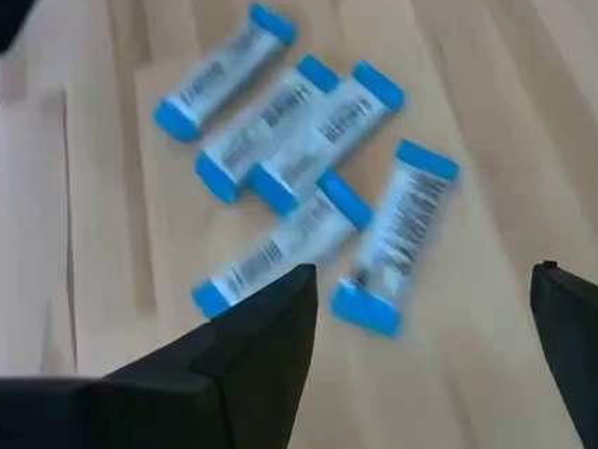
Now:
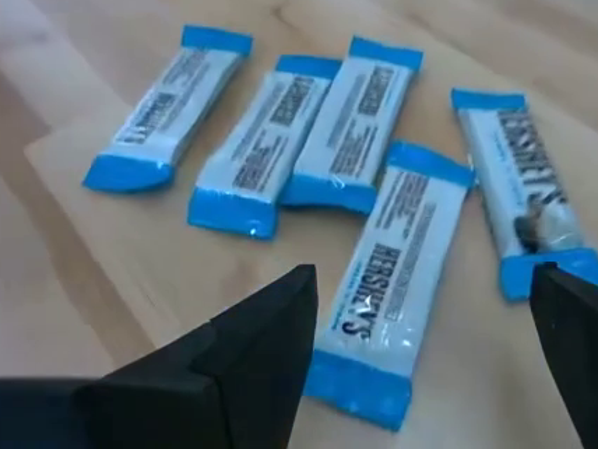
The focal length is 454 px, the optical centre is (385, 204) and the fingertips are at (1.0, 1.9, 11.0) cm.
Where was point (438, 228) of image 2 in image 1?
[312, 249]
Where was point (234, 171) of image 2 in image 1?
[224, 150]
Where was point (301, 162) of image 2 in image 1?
[271, 161]
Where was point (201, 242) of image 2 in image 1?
[196, 189]
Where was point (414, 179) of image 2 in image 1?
[323, 208]
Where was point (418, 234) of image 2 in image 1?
[299, 248]
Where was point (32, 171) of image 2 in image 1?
[134, 93]
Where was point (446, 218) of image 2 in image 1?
[321, 245]
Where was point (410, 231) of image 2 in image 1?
[296, 244]
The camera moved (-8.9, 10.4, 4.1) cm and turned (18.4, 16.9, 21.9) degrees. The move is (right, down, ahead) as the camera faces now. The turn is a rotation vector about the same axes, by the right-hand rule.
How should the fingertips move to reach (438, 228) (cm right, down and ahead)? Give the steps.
Same point in image 1: (312, 249)
Lens distortion: small
Without the rotation = (312, 249) rotated by (-18.4, -16.9, -21.9) degrees = (209, 476)
Shift in y = 476 - 228 = 248 px
Pixels from centre = 476 - 204 = 272 px
Depth = (focal length * move down - pixels from centre * move ahead) / shift = (454 * 10.4 - 272 * 4.1) / 248 = (4721.6 - 1115.2) / 248 = 3606.4 / 248 = 14.5 cm
Right of the camera = (x - centre x) * depth / focal length = (438 - 385) * 14.5 / 454 = 1.7 cm
Down from the camera = (y - centre y) * depth / focal length = (228 - 204) * 14.5 / 454 = 0.8 cm
Offset = (right, down, depth) - fingertips = (1.7, 0.8, 14.5) - (1.0, 1.9, 11.0) = (0.7, -1.1, 3.5) cm
If I closed now, would that point be between the fingertips? no
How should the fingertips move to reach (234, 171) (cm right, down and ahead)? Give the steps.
Same point in image 1: (224, 150)
Lens distortion: small
Without the rotation = (224, 150) rotated by (-18.4, -16.9, -21.9) degrees = (62, 407)
Shift in y = 407 - 171 = 236 px
Pixels from centre = 407 - 204 = 203 px
Depth = (focal length * move down - pixels from centre * move ahead) / shift = (454 * 10.4 - 203 * 4.1) / 236 = (4721.6 - 832.3) / 236 = 3889.3 / 236 = 16.5 cm
Right of the camera = (x - centre x) * depth / focal length = (234 - 385) * 16.5 / 454 = -5.5 cm
Down from the camera = (y - centre y) * depth / focal length = (171 - 204) * 16.5 / 454 = -1.2 cm
Offset = (right, down, depth) - fingertips = (-5.5, -1.2, 16.5) - (1.0, 1.9, 11.0) = (-6.5, -3.1, 5.5) cm
If I closed now, would that point be between the fingertips? no
